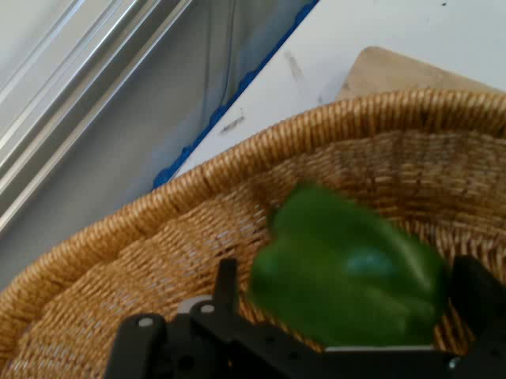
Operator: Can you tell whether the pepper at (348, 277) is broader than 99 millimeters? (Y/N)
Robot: N.
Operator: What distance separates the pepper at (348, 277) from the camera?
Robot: It's about 0.193 meters away.
